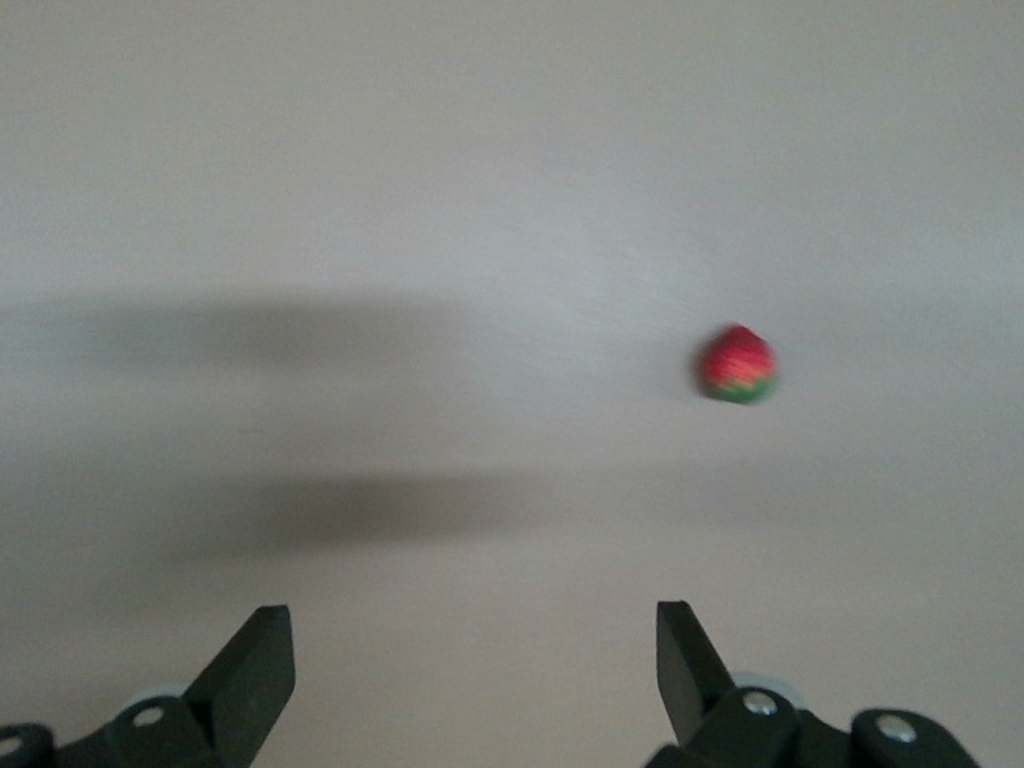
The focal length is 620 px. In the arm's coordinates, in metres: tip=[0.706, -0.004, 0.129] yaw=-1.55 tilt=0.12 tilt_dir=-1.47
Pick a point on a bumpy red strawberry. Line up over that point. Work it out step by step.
Bumpy red strawberry: at (738, 367)
Where the gripper would land: (457, 482)
Offset right in the image: about 0.129 m
Offset up in the image: about 0.054 m
Image right, in the arm's axes = (cos(yaw), sin(yaw)) = (cos(-1.55), sin(-1.55)) = (0.021, -1.000)
Image up, in the arm's axes = (-sin(yaw), cos(yaw)) = (1.000, 0.021)
Move = offset right * image right + offset up * image up = 0.129 * (0.021, -1.000) + 0.054 * (1.000, 0.021) = (0.057, -0.128) m
New position = tip + move = (0.706, -0.004) + (0.057, -0.128) = (0.763, -0.132) m
Length of the move = sqrt(0.057^2 + (-0.128)^2) = 0.140 m
Lined up to begin with (within 0.02 m)? 0.140 >= 0.02, so no
